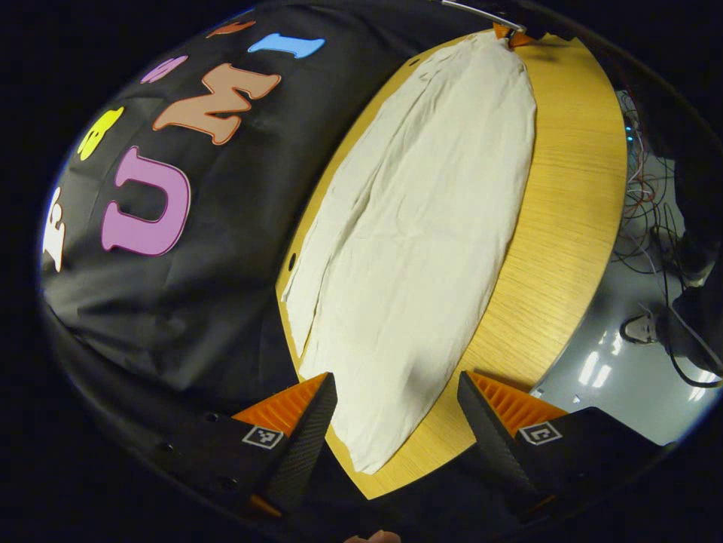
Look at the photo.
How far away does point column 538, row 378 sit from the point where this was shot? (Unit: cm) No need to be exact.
Around 9 cm.
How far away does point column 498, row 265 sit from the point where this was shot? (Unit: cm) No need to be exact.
Around 13 cm.
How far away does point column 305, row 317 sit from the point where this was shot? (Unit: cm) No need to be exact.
Around 42 cm.
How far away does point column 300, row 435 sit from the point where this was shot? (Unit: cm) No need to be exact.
Around 8 cm.
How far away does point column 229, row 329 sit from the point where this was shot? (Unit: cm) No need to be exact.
Around 65 cm.
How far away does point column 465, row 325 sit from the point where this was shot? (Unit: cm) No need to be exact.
Around 14 cm.
